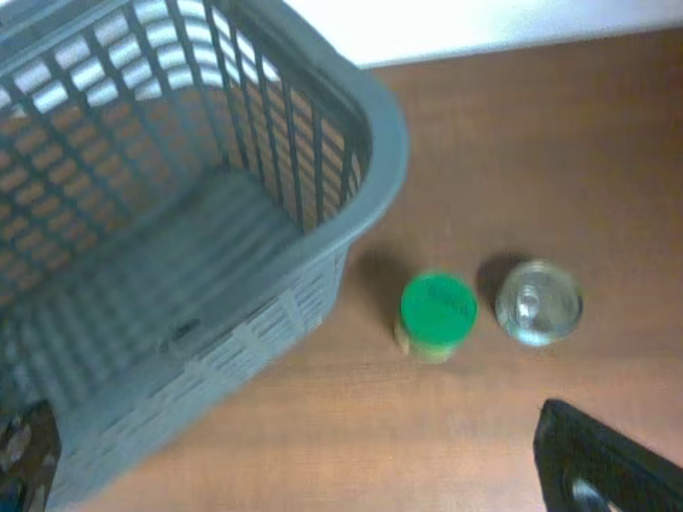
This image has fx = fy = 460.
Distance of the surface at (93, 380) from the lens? Approximately 454 millimetres
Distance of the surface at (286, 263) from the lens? Approximately 220 millimetres
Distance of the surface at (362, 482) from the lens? Approximately 437 millimetres
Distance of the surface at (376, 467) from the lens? Approximately 442 millimetres
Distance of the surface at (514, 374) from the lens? Approximately 471 millimetres
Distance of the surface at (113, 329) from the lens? Approximately 474 millimetres
